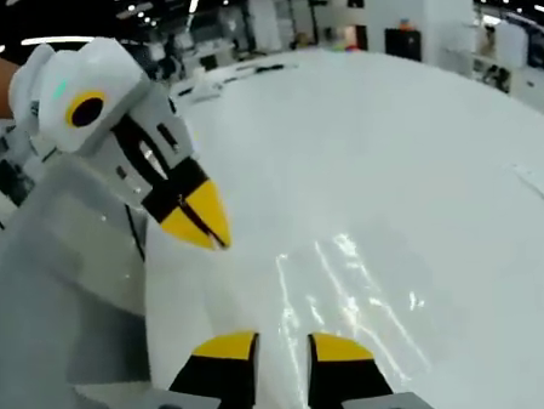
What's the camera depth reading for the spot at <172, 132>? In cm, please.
approx. 16.5 centimetres
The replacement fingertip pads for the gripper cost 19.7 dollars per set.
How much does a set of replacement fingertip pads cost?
A set costs 19.7 dollars.
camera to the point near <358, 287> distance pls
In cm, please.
approx. 21.5 centimetres
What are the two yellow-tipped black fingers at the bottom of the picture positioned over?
They are over a shiny white surface.
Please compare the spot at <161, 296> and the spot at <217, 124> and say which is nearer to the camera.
the spot at <161, 296>
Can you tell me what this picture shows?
It shows a robot gripper's yellow-and-black fingers over a glossy white table, with another white robot arm with a similar gripper at the left and a cluttered indoor workspace in the background.
